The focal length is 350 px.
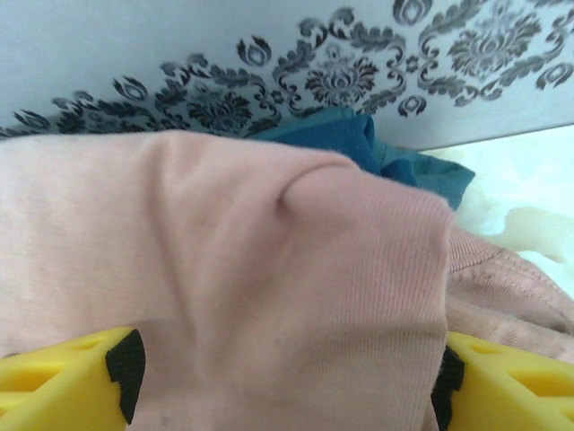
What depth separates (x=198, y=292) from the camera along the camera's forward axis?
0.105 metres

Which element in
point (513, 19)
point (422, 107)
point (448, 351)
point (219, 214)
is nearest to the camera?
point (448, 351)

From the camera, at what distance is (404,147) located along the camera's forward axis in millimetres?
201

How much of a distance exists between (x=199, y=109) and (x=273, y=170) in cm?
9.0

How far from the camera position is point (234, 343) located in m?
0.102

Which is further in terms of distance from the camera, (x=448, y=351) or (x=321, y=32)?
(x=321, y=32)

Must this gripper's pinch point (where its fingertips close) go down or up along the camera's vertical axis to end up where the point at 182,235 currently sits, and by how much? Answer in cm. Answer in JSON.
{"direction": "up", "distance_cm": 2.9}

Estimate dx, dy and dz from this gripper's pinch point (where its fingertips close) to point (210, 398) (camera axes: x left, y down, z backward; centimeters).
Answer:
(2.2, 2.1, -1.4)

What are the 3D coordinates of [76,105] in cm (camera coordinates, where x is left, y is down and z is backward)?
(9.7, -5.4, -16.6)

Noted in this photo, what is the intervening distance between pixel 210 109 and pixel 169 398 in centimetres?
12.5

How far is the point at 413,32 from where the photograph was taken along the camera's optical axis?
132 millimetres

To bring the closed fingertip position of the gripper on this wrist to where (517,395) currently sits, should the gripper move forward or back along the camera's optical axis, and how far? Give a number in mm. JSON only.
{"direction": "back", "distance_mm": 33}

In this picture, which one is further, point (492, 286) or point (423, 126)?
point (423, 126)

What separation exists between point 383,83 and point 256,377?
0.429 feet

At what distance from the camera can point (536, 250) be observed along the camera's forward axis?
170mm

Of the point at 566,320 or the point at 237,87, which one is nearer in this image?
the point at 566,320

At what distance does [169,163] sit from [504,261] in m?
0.114

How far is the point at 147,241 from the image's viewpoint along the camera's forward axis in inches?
4.33

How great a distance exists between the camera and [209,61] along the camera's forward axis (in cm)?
14.3

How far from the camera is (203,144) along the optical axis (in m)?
0.116

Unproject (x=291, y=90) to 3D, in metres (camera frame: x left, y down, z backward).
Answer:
(-0.005, -0.058, -0.159)

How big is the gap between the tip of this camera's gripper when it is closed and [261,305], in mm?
13

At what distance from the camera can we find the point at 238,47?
0.450 ft

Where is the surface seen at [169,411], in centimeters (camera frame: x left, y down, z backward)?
(3.5, 6.1, -11.0)

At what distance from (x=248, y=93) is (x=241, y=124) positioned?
0.023 metres

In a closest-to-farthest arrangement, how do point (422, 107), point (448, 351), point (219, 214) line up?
point (448, 351)
point (219, 214)
point (422, 107)

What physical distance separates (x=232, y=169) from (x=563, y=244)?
0.165 meters
